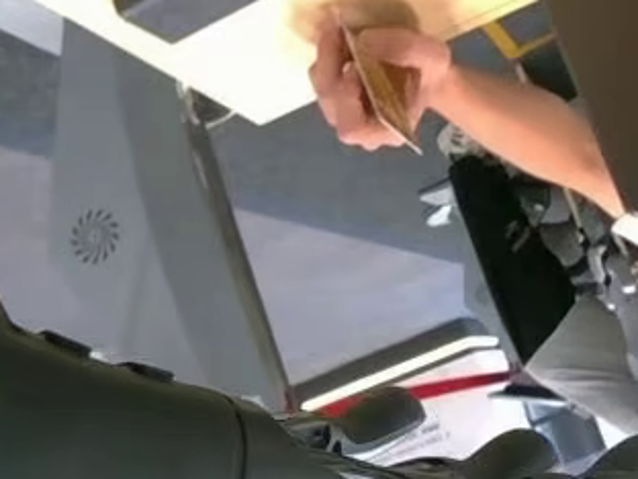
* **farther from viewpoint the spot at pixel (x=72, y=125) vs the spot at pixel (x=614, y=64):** The spot at pixel (x=72, y=125)
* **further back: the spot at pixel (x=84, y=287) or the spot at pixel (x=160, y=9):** The spot at pixel (x=84, y=287)
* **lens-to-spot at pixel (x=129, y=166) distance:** 1.6 meters
